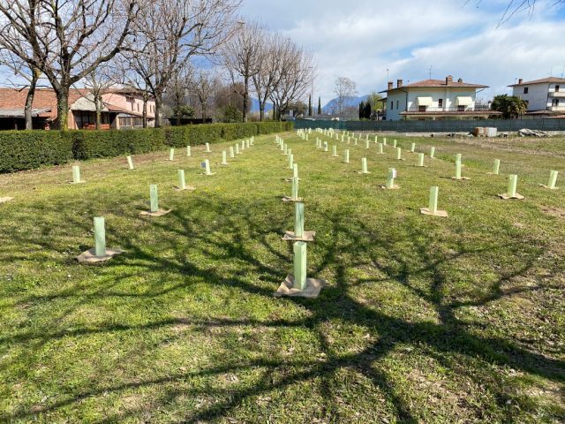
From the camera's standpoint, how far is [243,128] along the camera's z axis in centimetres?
3453

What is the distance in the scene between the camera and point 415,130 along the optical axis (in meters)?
47.5

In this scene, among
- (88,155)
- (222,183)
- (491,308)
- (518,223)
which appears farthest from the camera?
(88,155)

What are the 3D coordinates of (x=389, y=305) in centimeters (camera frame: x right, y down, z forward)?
(108, 94, 398)

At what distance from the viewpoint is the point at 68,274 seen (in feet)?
15.3

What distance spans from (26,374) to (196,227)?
3880 mm

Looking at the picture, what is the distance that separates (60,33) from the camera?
1603 cm

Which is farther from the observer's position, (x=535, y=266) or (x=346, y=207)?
(x=346, y=207)

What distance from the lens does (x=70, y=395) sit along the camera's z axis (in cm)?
265

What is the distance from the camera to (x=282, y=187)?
9969 millimetres

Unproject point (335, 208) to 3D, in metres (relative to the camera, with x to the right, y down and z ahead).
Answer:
(1.05, -0.06, 7.79)

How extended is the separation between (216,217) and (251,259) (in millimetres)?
2180

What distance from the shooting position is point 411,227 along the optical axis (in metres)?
6.59

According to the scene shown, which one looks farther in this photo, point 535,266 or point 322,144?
point 322,144

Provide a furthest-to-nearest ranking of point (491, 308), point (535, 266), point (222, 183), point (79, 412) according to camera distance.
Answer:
point (222, 183)
point (535, 266)
point (491, 308)
point (79, 412)

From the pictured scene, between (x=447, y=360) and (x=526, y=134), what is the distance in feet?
149

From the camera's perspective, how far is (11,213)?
7324 mm

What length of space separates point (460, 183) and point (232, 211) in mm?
6715

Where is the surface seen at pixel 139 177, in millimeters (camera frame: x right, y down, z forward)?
(-4225, -1001, 11648)

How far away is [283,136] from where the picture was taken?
38.4 metres

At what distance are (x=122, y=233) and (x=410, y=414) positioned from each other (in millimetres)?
5097

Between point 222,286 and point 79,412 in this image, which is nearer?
point 79,412

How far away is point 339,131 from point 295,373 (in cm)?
4862
